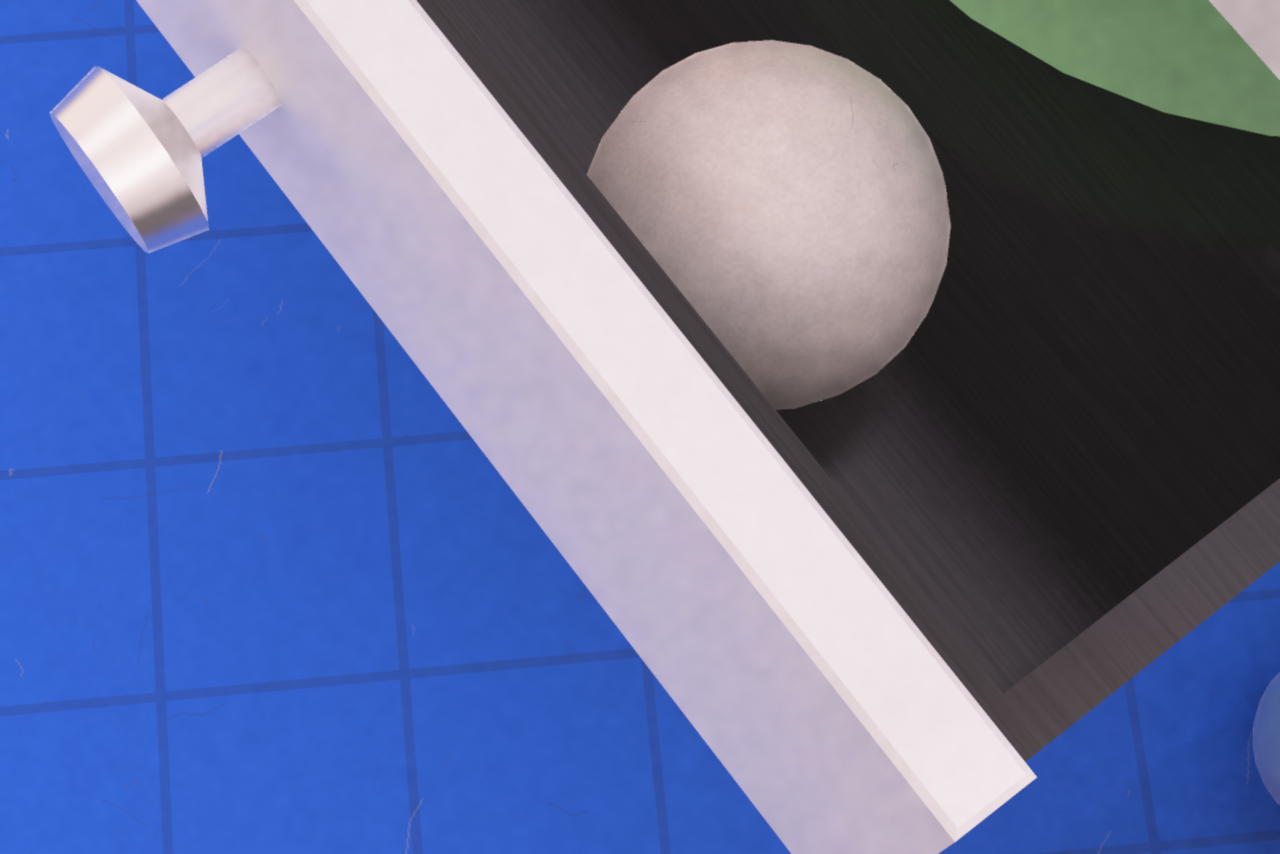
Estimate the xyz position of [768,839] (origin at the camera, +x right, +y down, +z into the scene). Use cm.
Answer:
(2.7, 8.7, 50.5)

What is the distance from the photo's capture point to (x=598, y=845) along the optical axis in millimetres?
503

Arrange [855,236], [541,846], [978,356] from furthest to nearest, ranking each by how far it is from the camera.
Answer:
1. [541,846]
2. [978,356]
3. [855,236]

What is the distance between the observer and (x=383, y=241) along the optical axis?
0.346 m

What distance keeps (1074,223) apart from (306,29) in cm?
15.6

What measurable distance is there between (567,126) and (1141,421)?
107 mm

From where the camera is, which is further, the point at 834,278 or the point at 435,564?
the point at 435,564

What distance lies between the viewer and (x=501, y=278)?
0.290m

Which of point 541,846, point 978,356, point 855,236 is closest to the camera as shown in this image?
point 855,236

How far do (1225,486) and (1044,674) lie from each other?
0.110 meters

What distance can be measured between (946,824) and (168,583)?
0.924ft

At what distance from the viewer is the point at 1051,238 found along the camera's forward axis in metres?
0.402

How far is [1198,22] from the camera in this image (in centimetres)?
40.1

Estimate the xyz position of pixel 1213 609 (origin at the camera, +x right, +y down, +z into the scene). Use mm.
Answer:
(71, 23, 297)

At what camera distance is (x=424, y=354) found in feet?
1.243

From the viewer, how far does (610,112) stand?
40.6 centimetres

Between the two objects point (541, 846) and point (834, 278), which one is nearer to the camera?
point (834, 278)

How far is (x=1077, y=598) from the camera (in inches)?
15.17

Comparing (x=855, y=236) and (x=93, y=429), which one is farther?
(x=93, y=429)

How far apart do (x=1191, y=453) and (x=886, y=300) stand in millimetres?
72

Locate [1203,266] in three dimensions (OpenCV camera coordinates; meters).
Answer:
(0.094, -0.027, 0.402)

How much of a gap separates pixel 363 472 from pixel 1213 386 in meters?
0.201

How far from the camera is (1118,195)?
1.329 ft
